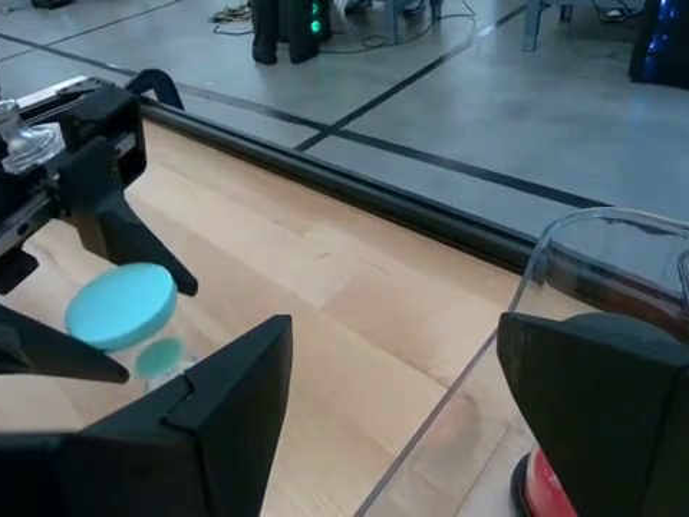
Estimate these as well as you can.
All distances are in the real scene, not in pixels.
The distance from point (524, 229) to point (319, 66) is 2.0 m.
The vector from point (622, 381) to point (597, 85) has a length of 2.7 m.
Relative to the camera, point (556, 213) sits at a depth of 1.7 m.
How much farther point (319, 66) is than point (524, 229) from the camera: 1.5 m.
